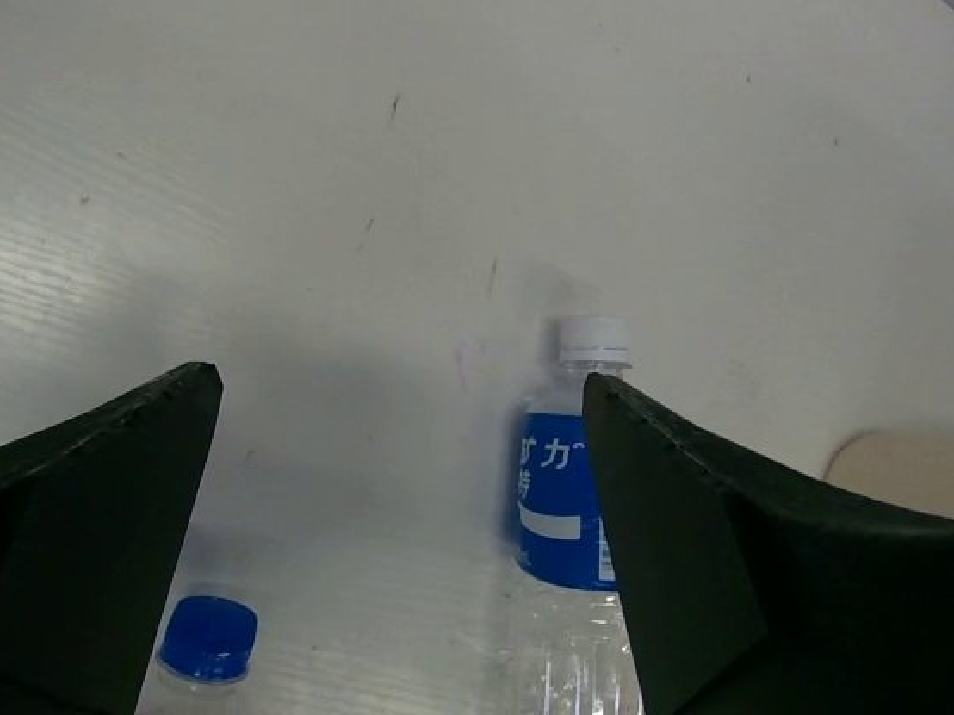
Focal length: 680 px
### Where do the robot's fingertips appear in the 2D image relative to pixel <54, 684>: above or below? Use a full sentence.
The robot's fingertips appear above pixel <54, 684> in the 2D image.

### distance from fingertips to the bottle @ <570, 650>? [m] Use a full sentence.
The distance separating the bottle @ <570, 650> from the fingertips is 0.246 m.

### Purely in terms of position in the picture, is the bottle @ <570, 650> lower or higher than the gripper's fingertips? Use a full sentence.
The bottle @ <570, 650> is lower in the picture.

